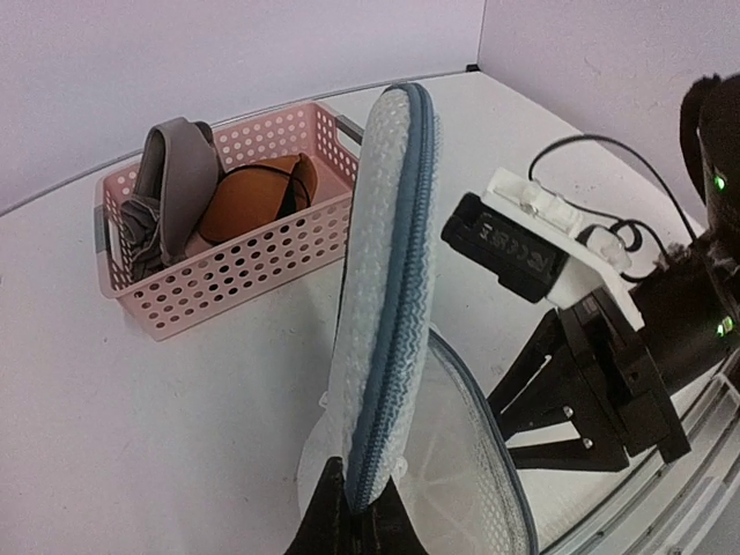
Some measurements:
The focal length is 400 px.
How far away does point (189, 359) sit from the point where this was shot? Around 32.2 centimetres
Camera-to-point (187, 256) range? Around 40.1 centimetres
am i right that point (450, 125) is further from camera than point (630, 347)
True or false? True
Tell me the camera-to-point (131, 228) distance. Around 35.5 centimetres
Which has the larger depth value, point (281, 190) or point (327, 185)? Point (327, 185)
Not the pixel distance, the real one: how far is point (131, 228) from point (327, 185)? Around 23.7 centimetres
